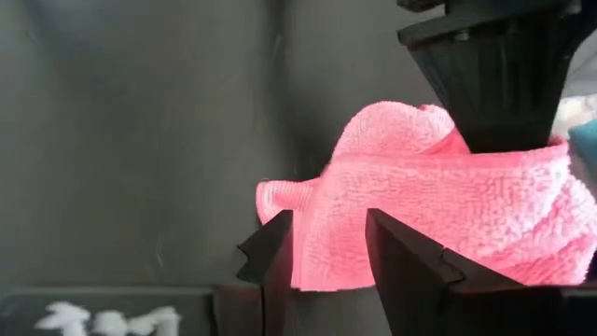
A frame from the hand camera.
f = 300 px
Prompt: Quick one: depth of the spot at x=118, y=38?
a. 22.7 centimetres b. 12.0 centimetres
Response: a.

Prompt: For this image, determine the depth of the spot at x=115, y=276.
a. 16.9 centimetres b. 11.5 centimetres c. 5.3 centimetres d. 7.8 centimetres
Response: a.

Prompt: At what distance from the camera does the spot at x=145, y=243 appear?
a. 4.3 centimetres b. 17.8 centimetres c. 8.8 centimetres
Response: b.

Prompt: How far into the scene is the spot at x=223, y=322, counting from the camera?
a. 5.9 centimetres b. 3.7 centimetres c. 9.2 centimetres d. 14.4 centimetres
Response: b.

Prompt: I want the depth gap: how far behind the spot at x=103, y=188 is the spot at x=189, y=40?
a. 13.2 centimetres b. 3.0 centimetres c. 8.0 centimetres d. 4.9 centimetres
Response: d.

